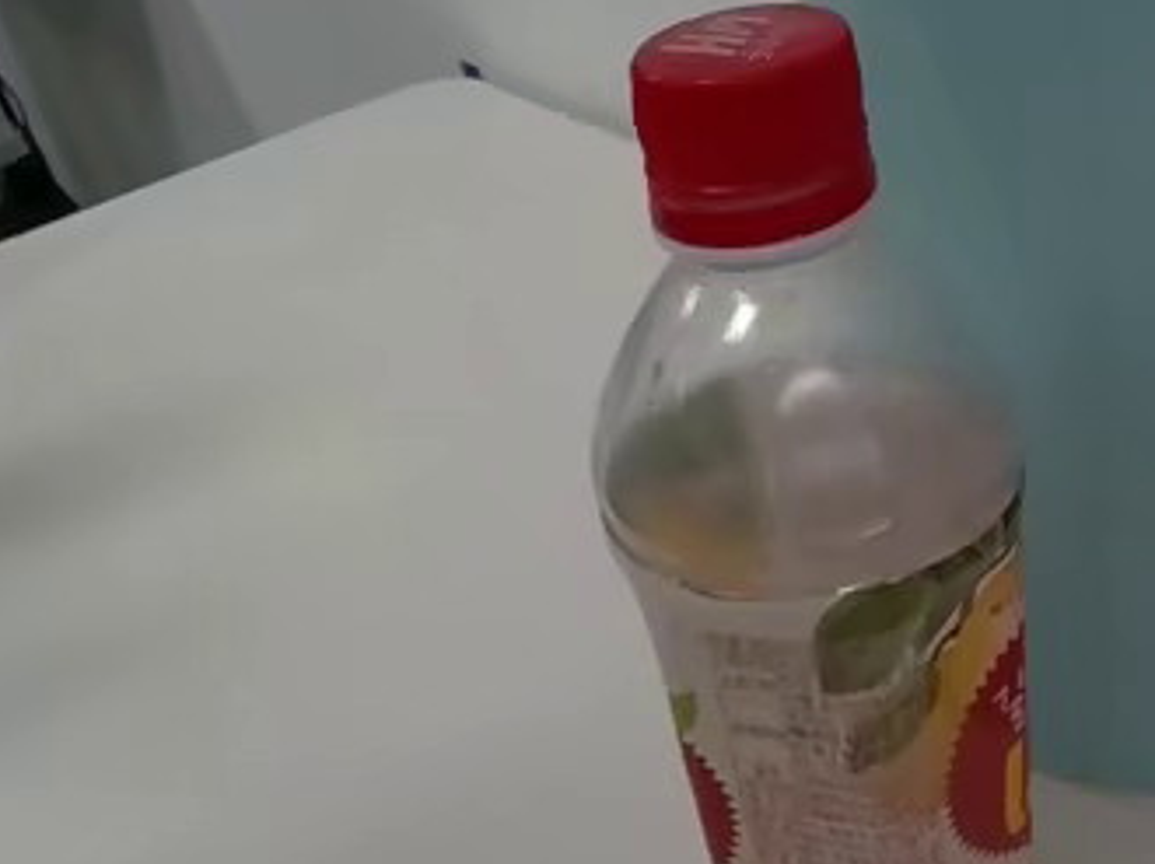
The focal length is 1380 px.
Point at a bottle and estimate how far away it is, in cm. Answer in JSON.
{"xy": [824, 575], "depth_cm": 19.5}
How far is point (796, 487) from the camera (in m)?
0.192
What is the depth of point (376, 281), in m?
0.634
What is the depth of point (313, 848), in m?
0.366
